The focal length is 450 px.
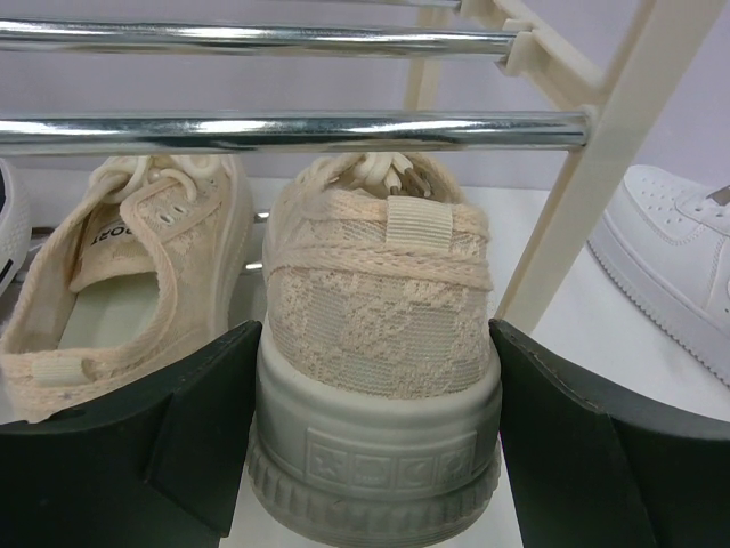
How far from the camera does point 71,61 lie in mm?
317

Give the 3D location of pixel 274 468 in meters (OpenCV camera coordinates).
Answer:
(-0.023, 0.046, 0.106)

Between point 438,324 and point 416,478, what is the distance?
0.035m

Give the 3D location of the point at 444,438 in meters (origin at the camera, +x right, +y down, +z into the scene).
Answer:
(0.017, 0.037, 0.100)

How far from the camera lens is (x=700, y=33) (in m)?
0.099

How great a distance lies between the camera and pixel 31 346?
6.36 inches

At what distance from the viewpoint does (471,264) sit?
0.346 feet

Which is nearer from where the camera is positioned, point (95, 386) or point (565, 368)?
point (565, 368)

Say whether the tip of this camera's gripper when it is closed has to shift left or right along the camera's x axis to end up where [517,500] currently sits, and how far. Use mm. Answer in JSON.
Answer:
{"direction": "right", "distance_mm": 37}

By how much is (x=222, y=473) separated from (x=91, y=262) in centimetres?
13.7

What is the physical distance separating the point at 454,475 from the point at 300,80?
0.313m

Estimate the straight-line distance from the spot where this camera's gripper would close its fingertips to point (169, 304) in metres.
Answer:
0.078

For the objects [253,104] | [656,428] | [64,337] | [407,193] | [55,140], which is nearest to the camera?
[656,428]

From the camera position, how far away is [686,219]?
0.313 meters

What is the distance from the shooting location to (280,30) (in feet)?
0.432

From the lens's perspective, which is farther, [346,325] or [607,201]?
[607,201]

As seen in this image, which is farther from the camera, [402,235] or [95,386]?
[95,386]

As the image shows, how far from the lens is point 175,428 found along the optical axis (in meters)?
0.084

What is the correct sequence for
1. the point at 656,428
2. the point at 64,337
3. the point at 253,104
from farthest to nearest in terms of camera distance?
the point at 253,104, the point at 64,337, the point at 656,428

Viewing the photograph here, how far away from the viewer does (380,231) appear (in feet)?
0.333

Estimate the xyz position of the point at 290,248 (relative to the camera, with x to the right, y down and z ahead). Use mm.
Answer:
(-20, -6, 109)

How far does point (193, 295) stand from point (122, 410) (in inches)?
4.29

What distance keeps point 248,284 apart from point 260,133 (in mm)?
213

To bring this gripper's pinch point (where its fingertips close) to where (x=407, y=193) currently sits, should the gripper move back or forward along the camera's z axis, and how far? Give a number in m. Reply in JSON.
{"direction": "back", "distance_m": 0.024}

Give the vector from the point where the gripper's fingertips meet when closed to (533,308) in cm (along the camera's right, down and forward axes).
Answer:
(5.9, -0.6, 1.6)

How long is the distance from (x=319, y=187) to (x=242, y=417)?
6.7 centimetres

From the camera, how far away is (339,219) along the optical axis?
0.339 feet
